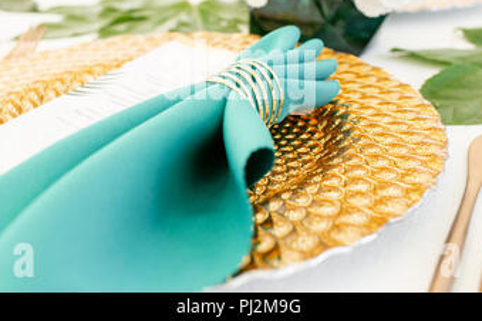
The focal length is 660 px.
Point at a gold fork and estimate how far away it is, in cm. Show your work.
Pixel: (27, 43)
Endpoints: (6, 58), (44, 26)
Size in the image = sqrt((44 - 6)^2 + (58 - 26)^2) = 50 px
Actual size: about 4.6 cm
Depth = focal length * actual size / size in the image = 660 * 4.6 / 50 = 60.7 cm
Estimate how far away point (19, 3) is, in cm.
73.0
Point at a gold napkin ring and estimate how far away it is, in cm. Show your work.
Pixel: (255, 87)
Endpoints: (228, 67), (282, 110)
Size in the image = sqrt((282 - 228)^2 + (110 - 67)^2) = 69 px
Actual size: about 4.2 cm
Depth = focal length * actual size / size in the image = 660 * 4.2 / 69 = 40.2 cm
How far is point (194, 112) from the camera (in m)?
0.37
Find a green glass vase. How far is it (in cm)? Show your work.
Pixel: (317, 19)
Endpoints: (253, 9), (377, 30)
Size in the image = sqrt((377 - 253)^2 + (30 - 9)^2) = 126 px
Actual size: about 10.5 cm
Depth = focal length * actual size / size in the image = 660 * 10.5 / 126 = 55.0 cm
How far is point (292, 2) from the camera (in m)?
0.56
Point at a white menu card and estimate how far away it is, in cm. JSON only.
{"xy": [95, 104], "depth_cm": 44.2}
